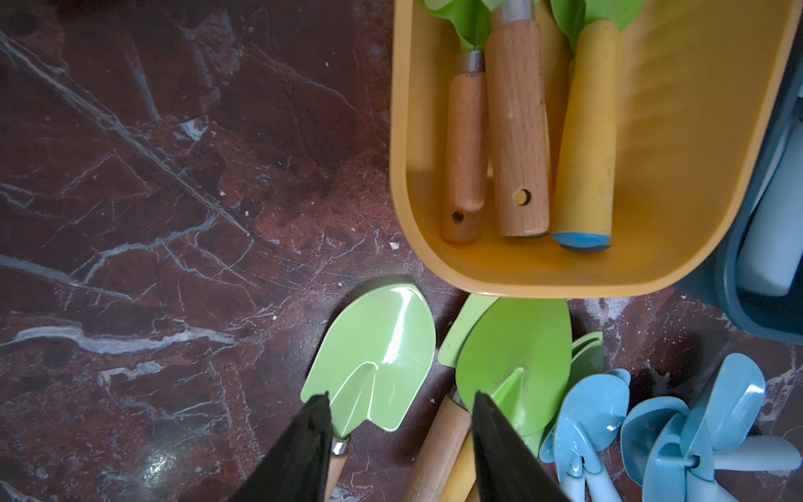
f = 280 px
<question>Please give the three-axis offset from the jaws to the yellow box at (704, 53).</question>
<answer>154 mm right, then 107 mm up, then 106 mm forward</answer>
